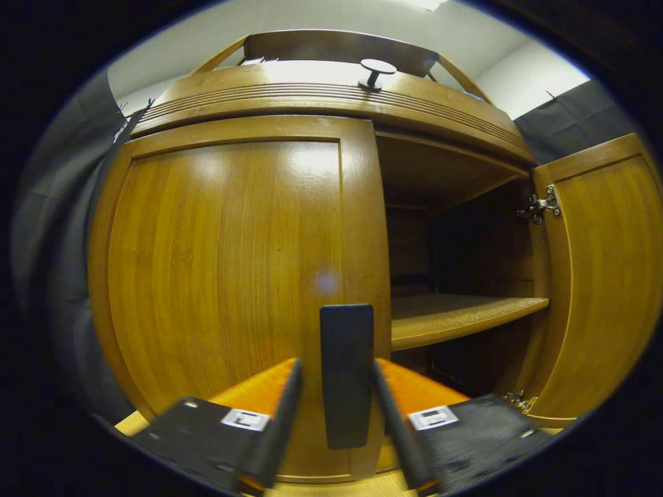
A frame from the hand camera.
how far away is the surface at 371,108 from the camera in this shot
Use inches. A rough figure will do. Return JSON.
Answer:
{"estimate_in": 7}
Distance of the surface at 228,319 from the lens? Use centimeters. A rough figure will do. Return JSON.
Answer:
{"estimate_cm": 13}
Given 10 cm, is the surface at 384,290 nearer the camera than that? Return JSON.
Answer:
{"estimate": false}
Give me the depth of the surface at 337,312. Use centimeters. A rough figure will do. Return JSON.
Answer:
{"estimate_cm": 11}
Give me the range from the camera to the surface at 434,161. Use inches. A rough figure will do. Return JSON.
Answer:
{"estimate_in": 9}
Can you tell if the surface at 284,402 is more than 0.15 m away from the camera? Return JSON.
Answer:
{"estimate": false}
